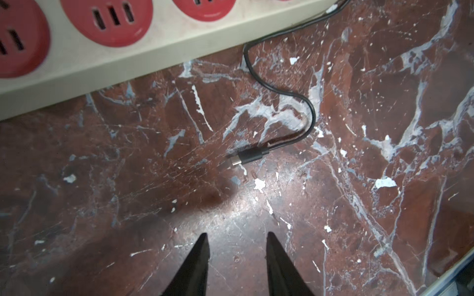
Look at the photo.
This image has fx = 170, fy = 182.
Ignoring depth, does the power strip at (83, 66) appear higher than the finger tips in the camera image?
yes
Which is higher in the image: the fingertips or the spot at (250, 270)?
the fingertips
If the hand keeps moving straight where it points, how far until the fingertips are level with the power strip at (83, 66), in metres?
around 0.021 m
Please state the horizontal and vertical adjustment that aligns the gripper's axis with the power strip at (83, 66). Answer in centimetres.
left: 7.0 cm, up: 8.5 cm
